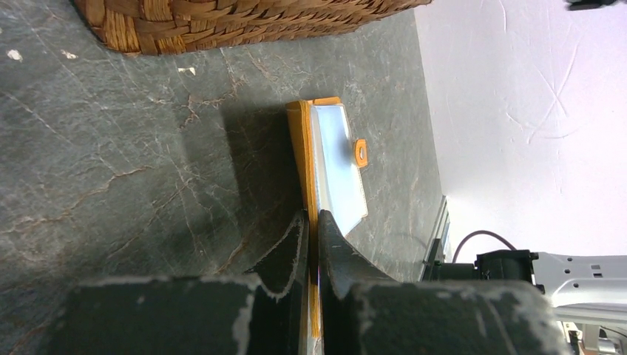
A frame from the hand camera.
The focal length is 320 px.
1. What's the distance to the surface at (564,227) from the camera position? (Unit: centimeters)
I'd say 70 centimeters.
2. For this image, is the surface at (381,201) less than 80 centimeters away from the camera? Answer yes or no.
Yes
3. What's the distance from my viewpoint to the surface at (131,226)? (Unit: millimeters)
109 millimeters from the camera.
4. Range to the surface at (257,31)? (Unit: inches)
Looks like 6 inches.
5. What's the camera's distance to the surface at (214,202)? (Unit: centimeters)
Roughly 14 centimeters from the viewpoint.
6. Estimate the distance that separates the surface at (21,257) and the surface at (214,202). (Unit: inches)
Approximately 3 inches.
